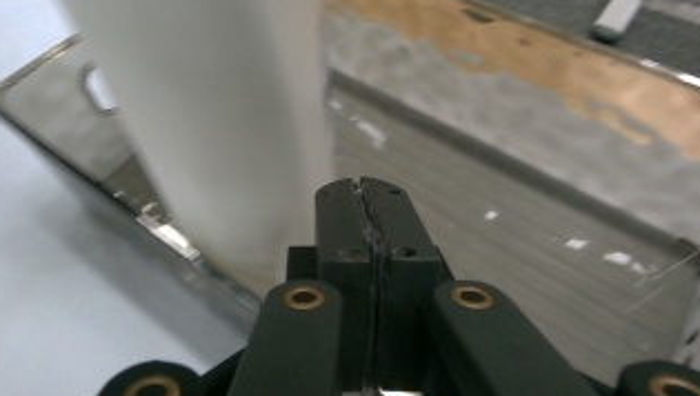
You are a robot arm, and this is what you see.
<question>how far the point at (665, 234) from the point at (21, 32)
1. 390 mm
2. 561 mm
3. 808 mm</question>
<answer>1.</answer>
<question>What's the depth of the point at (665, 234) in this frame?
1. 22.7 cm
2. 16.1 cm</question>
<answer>1.</answer>
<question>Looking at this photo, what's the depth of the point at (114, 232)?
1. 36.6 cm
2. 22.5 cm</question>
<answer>2.</answer>
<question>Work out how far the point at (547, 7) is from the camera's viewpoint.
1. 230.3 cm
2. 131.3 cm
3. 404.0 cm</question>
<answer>2.</answer>
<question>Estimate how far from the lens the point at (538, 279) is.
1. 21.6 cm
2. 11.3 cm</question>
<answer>1.</answer>
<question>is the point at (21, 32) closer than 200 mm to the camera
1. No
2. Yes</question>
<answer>1.</answer>
